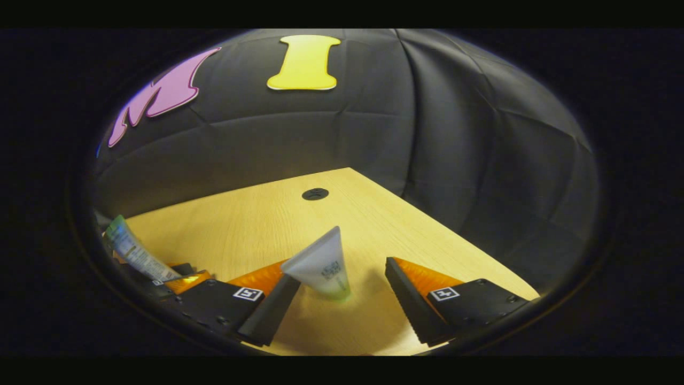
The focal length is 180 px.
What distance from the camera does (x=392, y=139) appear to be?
56.2 centimetres

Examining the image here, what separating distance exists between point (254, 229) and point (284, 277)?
0.626ft

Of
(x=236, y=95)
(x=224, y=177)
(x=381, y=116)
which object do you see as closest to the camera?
(x=236, y=95)

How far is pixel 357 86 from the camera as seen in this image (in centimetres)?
39.8

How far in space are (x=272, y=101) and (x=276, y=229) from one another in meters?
0.326

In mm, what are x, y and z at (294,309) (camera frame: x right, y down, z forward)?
(-48, 125, 128)

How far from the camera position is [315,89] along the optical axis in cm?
34.9

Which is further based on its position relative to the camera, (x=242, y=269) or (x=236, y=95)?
(x=236, y=95)

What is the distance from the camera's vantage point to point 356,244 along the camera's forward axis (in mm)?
223

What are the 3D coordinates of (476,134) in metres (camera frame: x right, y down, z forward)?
(0.440, -0.231, 0.396)

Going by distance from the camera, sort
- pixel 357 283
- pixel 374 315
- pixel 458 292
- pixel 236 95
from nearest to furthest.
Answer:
pixel 458 292 → pixel 374 315 → pixel 357 283 → pixel 236 95

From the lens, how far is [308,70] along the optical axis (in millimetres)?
308

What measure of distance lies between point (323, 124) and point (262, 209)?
0.956 ft

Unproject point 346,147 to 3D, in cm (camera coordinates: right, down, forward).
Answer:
(0.9, -16.9, 49.6)

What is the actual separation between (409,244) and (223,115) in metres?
0.464

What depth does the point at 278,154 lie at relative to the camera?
410 millimetres

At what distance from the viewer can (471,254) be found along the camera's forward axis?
0.551ft

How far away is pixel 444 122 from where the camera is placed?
1.539 ft

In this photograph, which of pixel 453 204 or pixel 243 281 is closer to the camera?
pixel 243 281

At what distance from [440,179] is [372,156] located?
27.6 cm

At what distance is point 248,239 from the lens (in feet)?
0.776

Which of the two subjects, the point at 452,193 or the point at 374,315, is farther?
the point at 452,193

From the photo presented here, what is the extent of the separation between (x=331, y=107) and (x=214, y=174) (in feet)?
1.210
